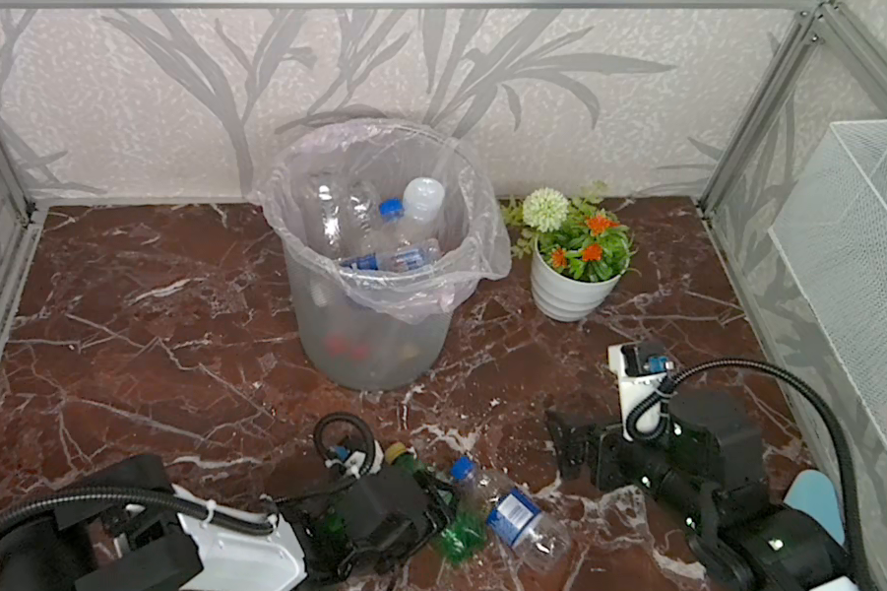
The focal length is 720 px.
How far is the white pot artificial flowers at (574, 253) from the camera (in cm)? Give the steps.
True size ≈ 21.0 cm
Edges: (552, 187), (596, 319)
Size in the image = √((596 − 552)² + (319 − 187)²) = 139 px
Distance from the camera = focal length × true size ÷ size in the image = 720 × 21.0 ÷ 139 = 108.8 cm
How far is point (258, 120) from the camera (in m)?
1.15
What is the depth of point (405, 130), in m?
0.93
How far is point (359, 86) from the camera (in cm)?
110.3
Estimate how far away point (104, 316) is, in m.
1.09
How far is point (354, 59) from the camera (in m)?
1.06
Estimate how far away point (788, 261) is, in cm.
89.6
